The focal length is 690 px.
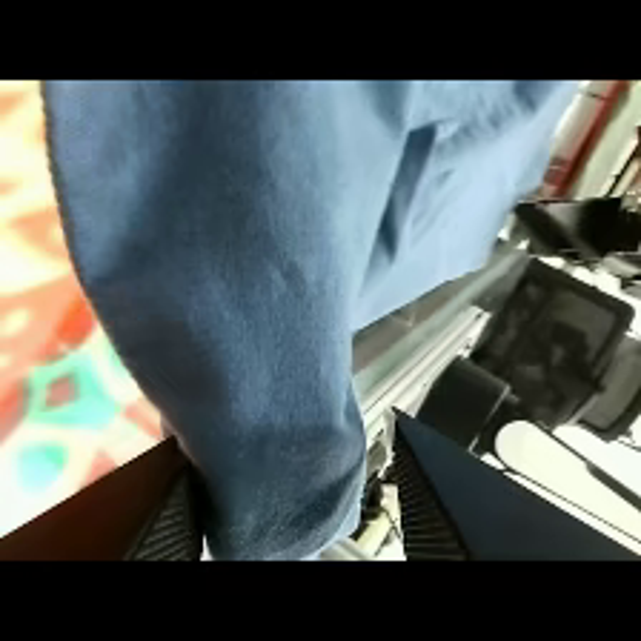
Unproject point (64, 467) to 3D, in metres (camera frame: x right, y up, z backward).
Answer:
(-0.092, -0.054, -0.270)

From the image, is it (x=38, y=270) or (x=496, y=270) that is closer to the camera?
(x=38, y=270)

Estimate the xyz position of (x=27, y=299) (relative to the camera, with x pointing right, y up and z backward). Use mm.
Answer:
(-80, 10, -202)

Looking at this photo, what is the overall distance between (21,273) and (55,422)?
0.240 feet

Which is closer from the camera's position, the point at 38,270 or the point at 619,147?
the point at 38,270

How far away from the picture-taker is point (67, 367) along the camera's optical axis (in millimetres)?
236

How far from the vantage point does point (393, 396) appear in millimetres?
668

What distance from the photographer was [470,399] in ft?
2.507

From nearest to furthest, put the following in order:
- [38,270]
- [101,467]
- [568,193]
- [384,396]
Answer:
[38,270] < [101,467] < [384,396] < [568,193]

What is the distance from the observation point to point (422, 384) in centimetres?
72.7

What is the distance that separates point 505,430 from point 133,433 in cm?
54.6

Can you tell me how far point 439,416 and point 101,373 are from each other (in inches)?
22.79

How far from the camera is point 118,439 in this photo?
293 millimetres

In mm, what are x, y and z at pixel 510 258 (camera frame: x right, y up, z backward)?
(280, 96, -909)

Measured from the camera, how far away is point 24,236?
18.8 cm

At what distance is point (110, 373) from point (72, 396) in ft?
0.057

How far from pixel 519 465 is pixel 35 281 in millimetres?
632

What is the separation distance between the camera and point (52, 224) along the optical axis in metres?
0.194

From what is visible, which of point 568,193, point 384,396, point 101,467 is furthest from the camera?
point 568,193

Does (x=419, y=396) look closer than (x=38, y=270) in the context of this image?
No

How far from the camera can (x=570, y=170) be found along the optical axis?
0.890 metres

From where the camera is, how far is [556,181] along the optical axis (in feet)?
2.877
